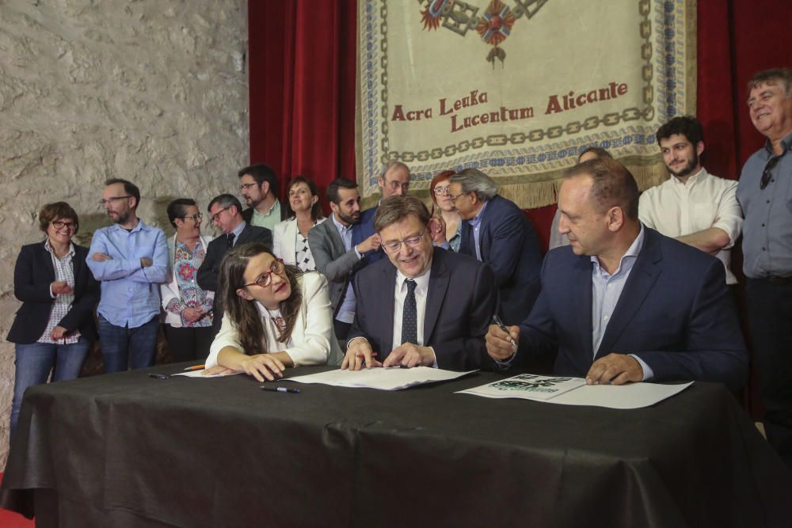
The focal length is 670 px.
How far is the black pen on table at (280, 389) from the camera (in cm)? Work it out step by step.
Opposite edges: (260, 387), (300, 391)
Actual size ≈ 10.1 cm
Size in the image = sqrt((300 - 260)^2 + (391 - 387)^2) = 40 px
Distance from the camera = focal length * actual size / size in the image = 670 * 10.1 / 40 = 169.2 cm
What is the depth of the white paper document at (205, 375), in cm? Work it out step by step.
Opposite edges: (173, 374), (237, 374)
Actual size ≈ 19.6 cm
Size in the image = 237 - 173 = 64 px
Distance from the camera = focal length * actual size / size in the image = 670 * 19.6 / 64 = 205.2 cm
